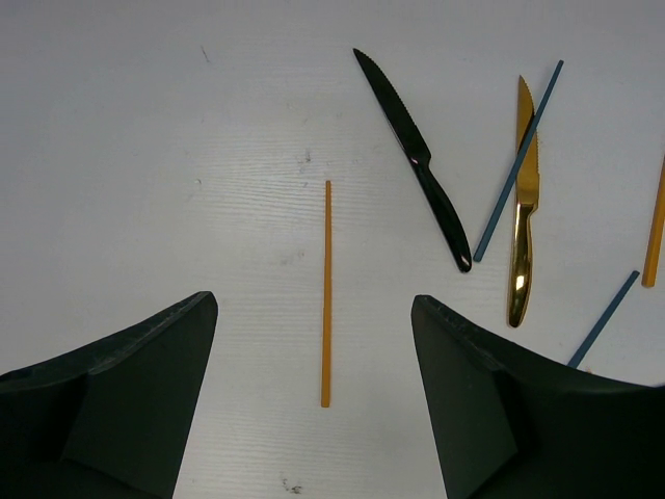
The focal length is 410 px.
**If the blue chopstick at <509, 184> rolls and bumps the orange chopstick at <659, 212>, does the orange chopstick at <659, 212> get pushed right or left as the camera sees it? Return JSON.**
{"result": "right"}

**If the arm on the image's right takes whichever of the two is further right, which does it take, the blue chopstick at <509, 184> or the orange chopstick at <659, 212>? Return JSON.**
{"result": "the orange chopstick"}

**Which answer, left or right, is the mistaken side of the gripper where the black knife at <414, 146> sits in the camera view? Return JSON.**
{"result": "left"}

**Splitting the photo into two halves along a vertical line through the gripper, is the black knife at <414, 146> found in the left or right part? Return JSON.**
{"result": "right"}

